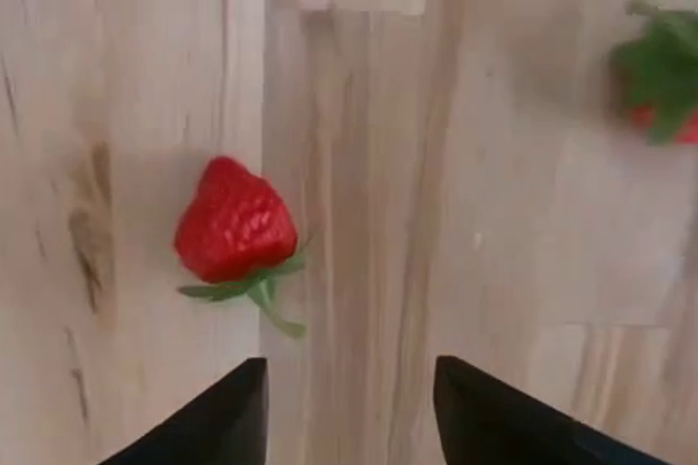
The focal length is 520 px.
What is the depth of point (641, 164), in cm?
15.5
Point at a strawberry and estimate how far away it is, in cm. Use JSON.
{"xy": [236, 241], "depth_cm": 12.9}
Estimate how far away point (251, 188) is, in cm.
13.2
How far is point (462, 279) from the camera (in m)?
0.163
